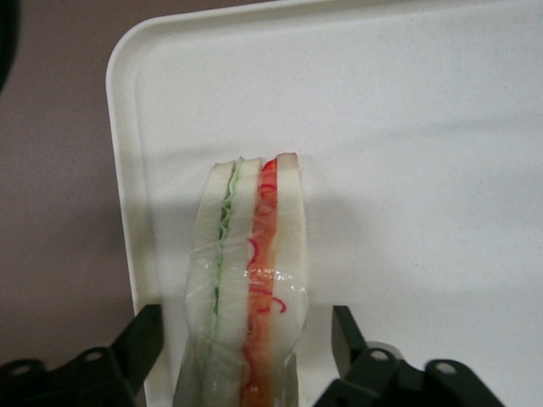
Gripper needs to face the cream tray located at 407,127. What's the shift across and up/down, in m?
Jog 0.085m to the right and 0.092m up.

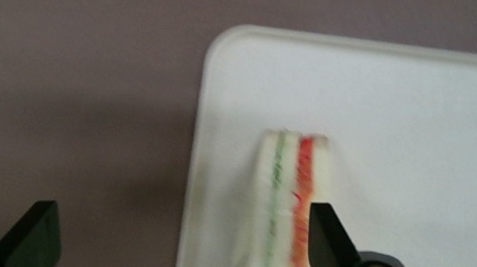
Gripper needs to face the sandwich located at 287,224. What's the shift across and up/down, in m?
Jog 0.057m to the right and 0.065m down.

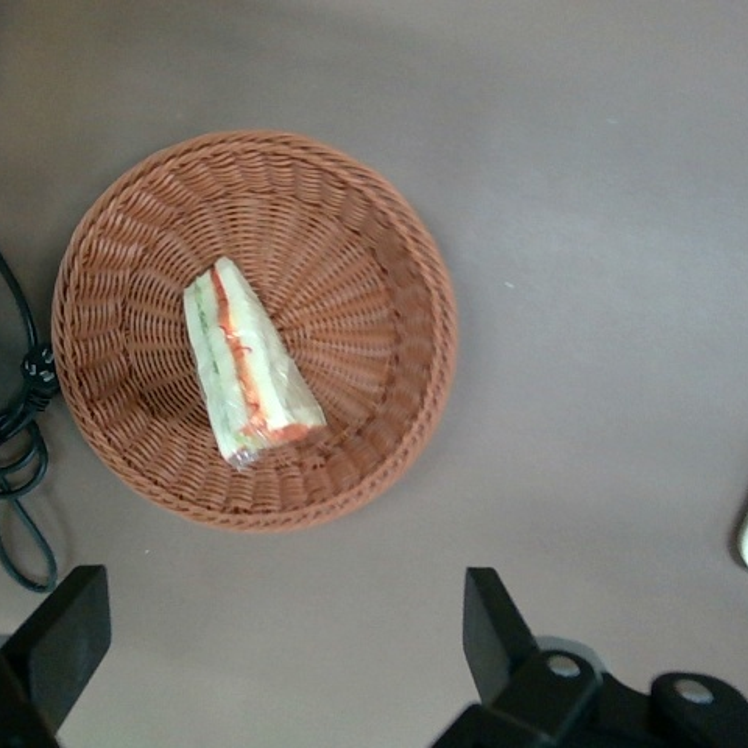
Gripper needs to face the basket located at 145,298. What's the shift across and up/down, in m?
Jog 0.135m to the left and 0.065m up.

